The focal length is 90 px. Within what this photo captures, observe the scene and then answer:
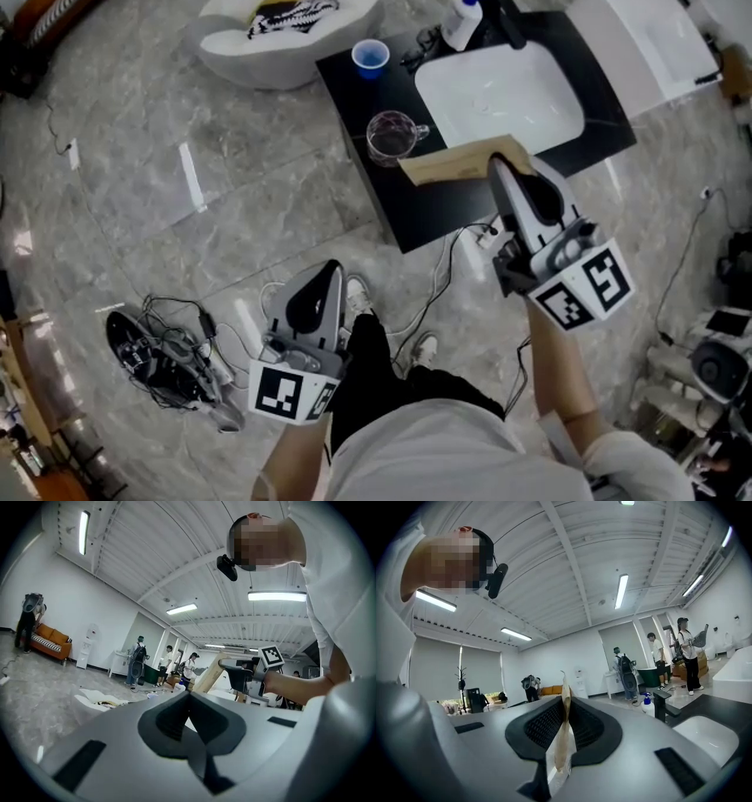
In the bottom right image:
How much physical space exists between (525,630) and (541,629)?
0.587 meters

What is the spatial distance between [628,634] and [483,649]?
19.166 feet

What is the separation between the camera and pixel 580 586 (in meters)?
1.601

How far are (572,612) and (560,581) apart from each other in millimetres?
1150

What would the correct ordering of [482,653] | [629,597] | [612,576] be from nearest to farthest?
1. [612,576]
2. [629,597]
3. [482,653]

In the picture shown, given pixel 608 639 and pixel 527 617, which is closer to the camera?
pixel 527 617

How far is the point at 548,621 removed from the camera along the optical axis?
2.975 meters

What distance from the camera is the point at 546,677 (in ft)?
12.473

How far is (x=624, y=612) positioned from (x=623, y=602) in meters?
0.593

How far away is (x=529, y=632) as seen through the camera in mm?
3428

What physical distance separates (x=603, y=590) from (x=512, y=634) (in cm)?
278.5

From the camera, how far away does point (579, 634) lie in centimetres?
364.8

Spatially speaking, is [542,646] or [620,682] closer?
[620,682]

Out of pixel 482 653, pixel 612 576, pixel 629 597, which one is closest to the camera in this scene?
pixel 612 576

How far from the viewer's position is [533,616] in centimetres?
256.7

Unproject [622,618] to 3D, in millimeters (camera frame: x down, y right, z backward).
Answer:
(-1361, 2388, -3200)

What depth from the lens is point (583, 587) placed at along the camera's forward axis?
1628mm

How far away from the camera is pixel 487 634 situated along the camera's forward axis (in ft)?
8.939

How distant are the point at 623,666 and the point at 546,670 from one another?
2.958m

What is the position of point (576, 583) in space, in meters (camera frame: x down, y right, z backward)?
(-1.478, 0.259, -1.696)

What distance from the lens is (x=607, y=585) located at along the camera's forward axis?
178.4cm

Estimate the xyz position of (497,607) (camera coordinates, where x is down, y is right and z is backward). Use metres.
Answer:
(-1.053, -1.577, -1.763)

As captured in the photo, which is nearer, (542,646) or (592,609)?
(592,609)
